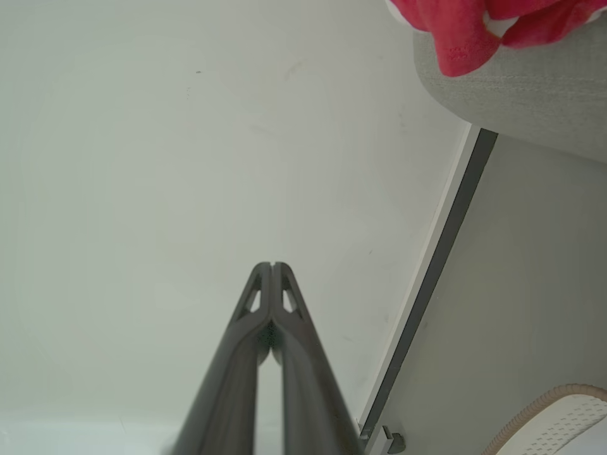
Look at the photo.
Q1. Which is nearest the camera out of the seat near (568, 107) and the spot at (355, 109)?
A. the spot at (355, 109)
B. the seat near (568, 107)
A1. B

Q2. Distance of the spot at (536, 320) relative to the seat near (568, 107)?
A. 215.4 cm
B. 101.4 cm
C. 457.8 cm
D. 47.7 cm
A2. D

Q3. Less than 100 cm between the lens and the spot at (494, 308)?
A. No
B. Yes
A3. B

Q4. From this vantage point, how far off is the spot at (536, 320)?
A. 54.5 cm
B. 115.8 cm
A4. A

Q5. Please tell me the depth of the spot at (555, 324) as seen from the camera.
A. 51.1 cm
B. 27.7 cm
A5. A

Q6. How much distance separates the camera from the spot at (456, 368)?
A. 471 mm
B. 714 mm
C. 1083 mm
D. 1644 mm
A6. B

